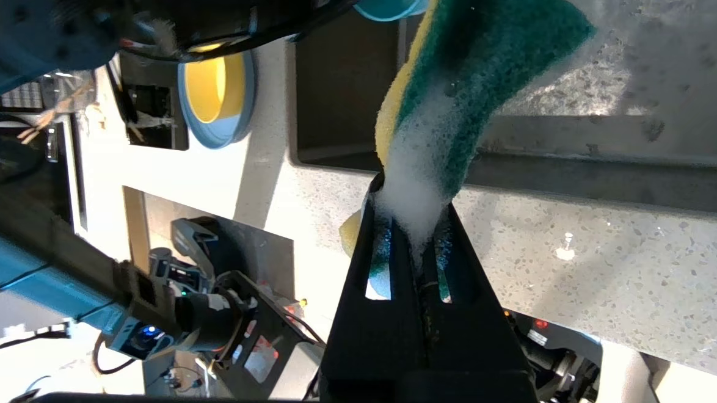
What distance separates the spot at pixel (544, 241) from the camera? In m, please. No need to be exact.
0.31 metres
If I'm looking through this camera, how far away is the spot at pixel (148, 100)? In m, please. No need to be exact.
1.25 metres
Depth of the spot at pixel (656, 158) from the viewer? In m, please. No need to be exact.
0.40 metres
Depth reading at the spot at pixel (685, 207)? In m, please. No need to be exact.
0.26 metres
Tell me whether the spot at pixel (272, 110) is closer to the camera than the spot at pixel (505, 202). Yes or no?
No
Could you tell me how far apart the spot at pixel (272, 110) and the spot at pixel (505, 202) really are? In m, please. No need to be exact.
0.34 metres
